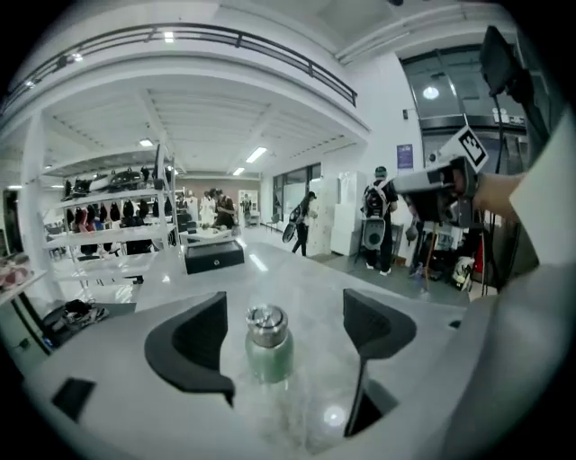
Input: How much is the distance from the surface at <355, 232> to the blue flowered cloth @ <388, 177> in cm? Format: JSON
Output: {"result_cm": null}
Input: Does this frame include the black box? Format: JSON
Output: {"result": true}
